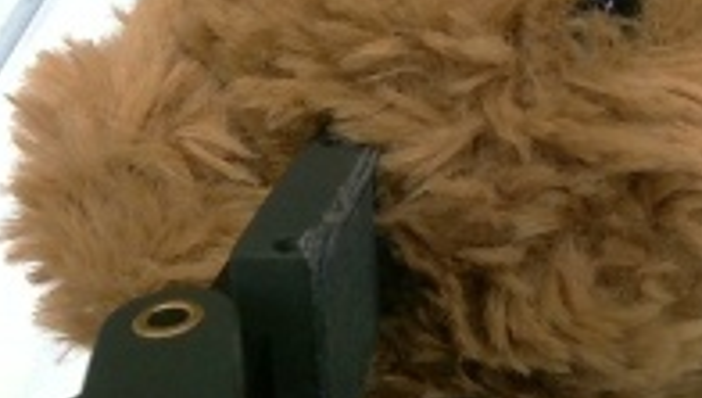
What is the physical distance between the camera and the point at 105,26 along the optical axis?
23.3 cm

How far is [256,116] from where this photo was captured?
0.310 feet

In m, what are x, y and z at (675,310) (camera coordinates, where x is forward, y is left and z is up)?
(0.081, -0.035, -0.012)

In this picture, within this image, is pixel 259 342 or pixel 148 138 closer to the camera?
pixel 259 342

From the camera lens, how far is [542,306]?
82mm

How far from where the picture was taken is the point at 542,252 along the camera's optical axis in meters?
0.083

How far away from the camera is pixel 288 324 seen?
7.0cm

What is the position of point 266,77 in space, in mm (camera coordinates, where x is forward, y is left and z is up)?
(94, 9, 14)

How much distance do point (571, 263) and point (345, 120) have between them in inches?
1.17

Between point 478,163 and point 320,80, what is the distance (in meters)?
0.021

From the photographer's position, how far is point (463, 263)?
0.086 metres

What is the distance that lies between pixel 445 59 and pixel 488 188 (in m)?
0.015

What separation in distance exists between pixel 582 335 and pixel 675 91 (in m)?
0.028

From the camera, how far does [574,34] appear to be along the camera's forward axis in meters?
0.082

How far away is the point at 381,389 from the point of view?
95 mm

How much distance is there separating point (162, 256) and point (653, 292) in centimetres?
5.5

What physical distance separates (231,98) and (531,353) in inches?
1.79

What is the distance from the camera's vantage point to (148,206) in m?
0.096

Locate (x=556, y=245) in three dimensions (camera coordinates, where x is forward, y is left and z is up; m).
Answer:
(0.083, -0.022, -0.005)
